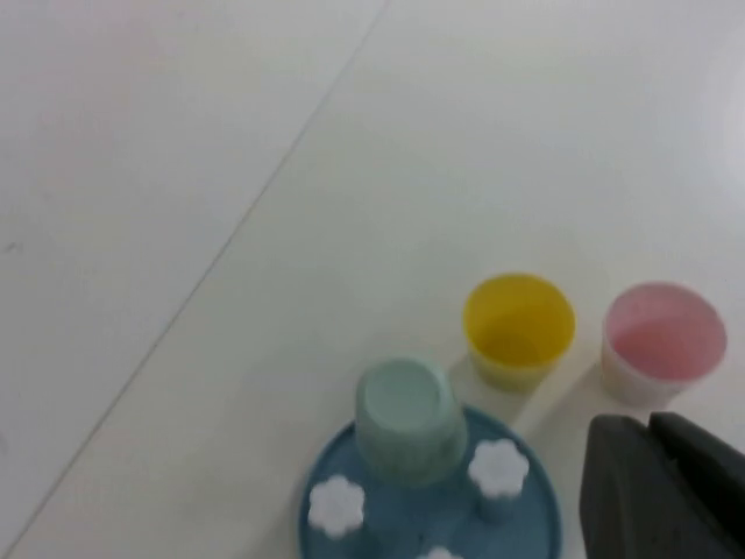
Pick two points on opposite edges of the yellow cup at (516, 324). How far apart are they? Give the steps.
Real size ≈ 8.2 cm
Opposite edges: (478, 368), (552, 285)
Size in pixels = √((552 − 478)² + (368 − 285)²) = 111 px
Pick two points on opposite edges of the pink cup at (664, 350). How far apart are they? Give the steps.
Real size ≈ 8.9 cm
Opposite edges: (664, 283), (664, 402)
Size in pixels = 402 − 283 = 119 px
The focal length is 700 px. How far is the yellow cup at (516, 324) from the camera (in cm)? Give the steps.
Distance from the camera = focal length × real size ÷ size in pixels = 700 × 8.2 ÷ 111 = 51.7 cm
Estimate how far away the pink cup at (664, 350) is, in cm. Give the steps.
Distance from the camera = focal length × real size ÷ size in pixels = 700 × 8.9 ÷ 119 = 52.4 cm
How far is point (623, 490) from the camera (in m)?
0.089
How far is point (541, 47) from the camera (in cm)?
75.6
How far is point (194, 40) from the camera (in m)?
0.740
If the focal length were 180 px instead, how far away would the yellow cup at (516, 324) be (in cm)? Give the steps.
Distance from the camera = focal length × real size ÷ size in pixels = 180 × 8.2 ÷ 111 = 13.3 cm
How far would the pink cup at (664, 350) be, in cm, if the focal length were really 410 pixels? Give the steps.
Distance from the camera = focal length × real size ÷ size in pixels = 410 × 8.9 ÷ 119 = 30.7 cm
